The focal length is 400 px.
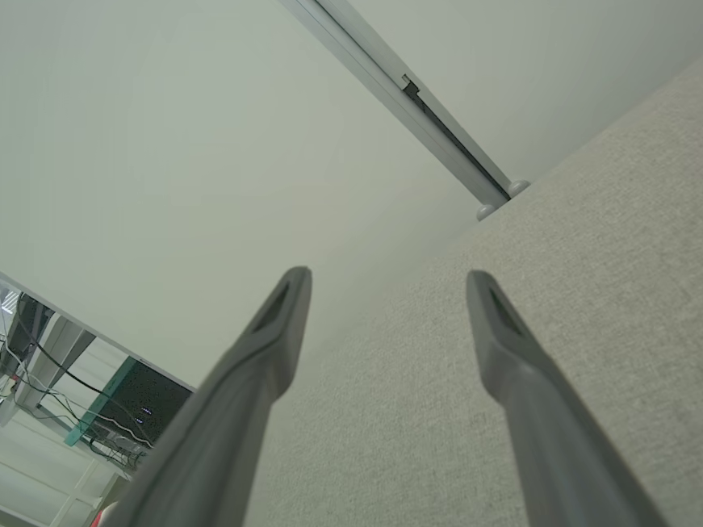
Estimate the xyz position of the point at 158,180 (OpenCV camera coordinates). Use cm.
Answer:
(-37.0, -16.1, 79.9)

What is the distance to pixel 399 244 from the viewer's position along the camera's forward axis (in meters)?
0.776

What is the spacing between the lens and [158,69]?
2.200 ft

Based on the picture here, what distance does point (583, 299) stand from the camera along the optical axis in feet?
0.734

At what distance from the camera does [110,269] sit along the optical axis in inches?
38.39

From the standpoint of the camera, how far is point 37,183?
864 millimetres

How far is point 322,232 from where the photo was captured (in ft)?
2.603

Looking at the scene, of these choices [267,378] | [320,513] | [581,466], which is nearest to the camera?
[581,466]

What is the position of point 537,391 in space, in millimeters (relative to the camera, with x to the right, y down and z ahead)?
(33, 23, 68)

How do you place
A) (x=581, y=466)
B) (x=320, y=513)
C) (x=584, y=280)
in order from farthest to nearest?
1. (x=320, y=513)
2. (x=584, y=280)
3. (x=581, y=466)

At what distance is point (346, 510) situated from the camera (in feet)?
0.908

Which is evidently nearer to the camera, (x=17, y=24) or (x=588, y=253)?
(x=588, y=253)

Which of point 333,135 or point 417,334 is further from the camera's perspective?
point 333,135

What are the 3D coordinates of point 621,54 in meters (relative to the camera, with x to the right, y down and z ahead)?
(0.377, -0.295, 0.506)

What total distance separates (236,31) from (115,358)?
2058mm

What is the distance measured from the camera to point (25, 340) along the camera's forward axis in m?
1.323

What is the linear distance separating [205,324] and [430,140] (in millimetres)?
718

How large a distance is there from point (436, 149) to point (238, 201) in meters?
0.392

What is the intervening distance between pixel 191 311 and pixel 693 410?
1.015 meters

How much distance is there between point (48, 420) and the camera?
1.863 m

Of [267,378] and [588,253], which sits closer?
[267,378]

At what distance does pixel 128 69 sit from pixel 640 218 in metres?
0.770

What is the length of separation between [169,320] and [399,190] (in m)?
0.700
